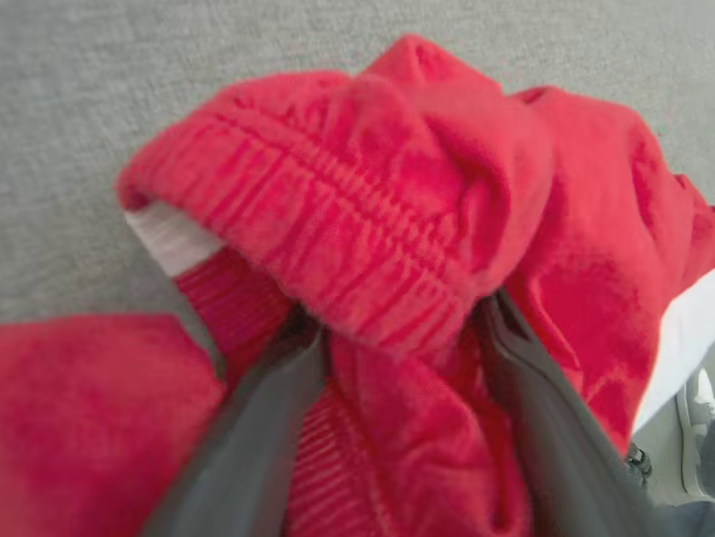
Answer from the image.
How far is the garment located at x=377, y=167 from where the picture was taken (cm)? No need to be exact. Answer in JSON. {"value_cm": 8}
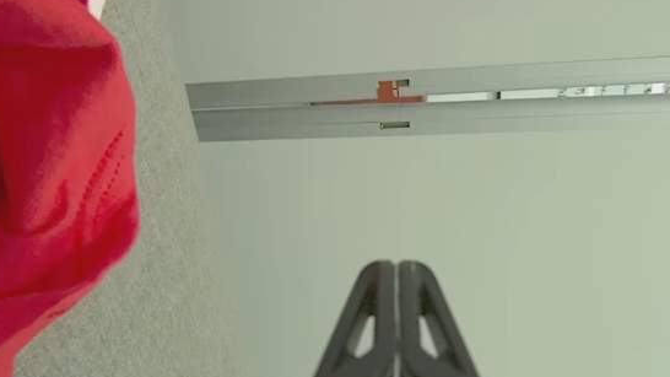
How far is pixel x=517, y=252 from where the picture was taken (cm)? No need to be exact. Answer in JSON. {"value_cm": 77}
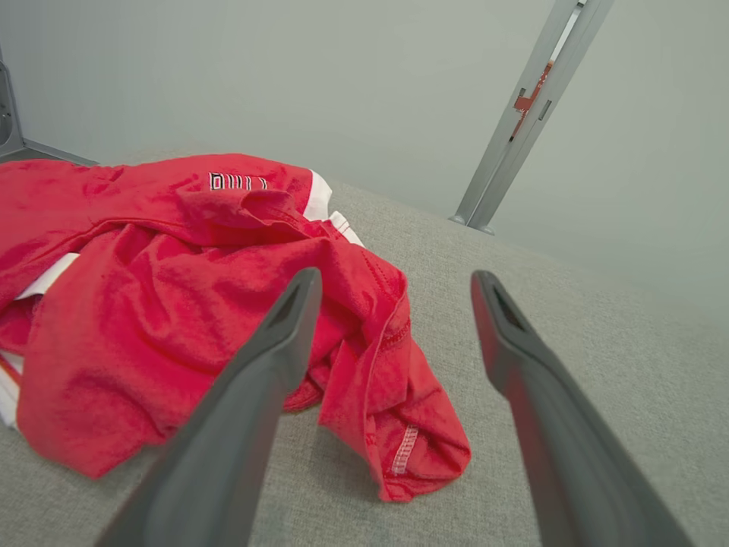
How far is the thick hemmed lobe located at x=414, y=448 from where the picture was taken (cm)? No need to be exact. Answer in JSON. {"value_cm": 19}
